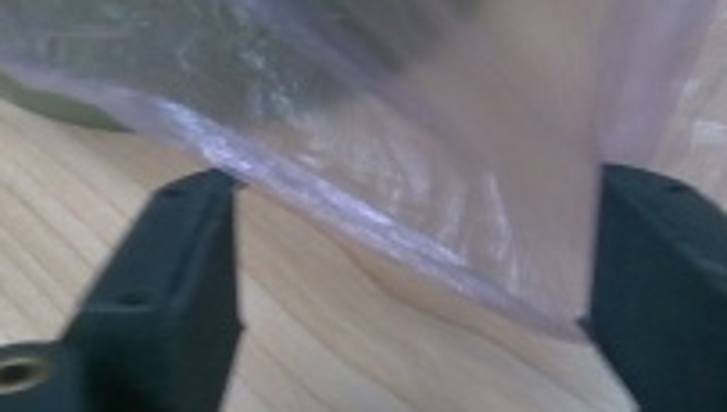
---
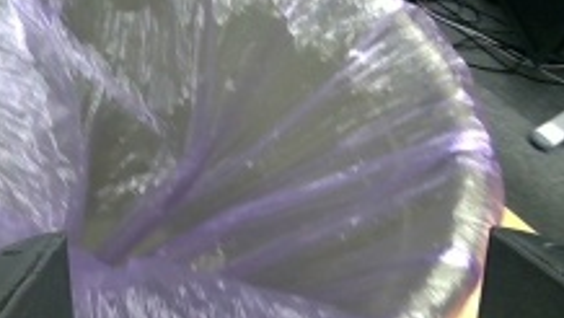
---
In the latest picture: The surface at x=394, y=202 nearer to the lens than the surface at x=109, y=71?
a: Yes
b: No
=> a
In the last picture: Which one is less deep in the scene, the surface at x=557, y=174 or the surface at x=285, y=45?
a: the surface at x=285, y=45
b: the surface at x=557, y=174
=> a
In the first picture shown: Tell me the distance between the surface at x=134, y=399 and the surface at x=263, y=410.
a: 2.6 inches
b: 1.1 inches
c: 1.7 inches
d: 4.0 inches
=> a
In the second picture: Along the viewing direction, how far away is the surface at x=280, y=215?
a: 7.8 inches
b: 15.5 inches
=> a
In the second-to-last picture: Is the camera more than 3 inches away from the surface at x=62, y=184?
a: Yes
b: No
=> a
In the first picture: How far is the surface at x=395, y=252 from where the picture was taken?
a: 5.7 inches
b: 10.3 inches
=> a
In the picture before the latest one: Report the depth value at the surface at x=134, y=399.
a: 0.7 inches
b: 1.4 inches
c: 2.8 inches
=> c
